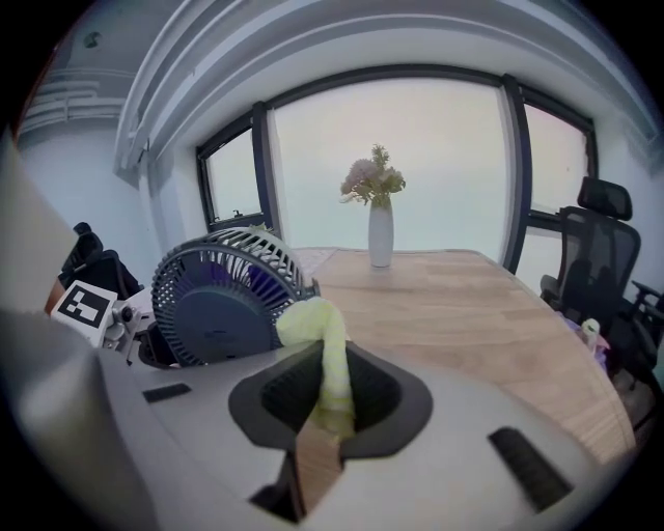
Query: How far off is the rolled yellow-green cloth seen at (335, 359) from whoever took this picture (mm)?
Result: 94
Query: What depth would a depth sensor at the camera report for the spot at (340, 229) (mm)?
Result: 1073
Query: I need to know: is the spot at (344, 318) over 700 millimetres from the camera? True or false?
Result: false
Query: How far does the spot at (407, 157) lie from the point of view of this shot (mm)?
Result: 758
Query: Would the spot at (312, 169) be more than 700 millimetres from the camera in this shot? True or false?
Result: true
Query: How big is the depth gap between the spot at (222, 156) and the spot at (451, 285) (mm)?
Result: 786
